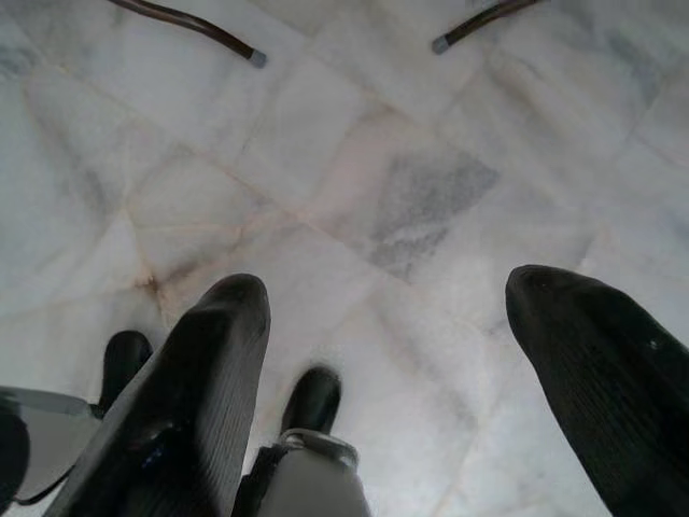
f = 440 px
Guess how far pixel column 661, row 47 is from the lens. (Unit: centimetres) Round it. 82 cm
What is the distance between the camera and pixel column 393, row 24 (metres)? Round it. 0.78 m
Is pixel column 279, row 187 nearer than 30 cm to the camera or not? no
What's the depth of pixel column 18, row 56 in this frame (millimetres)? 774 mm
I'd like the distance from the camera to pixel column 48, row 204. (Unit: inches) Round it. 28 in
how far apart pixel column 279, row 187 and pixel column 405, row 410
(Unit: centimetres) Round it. 40 cm
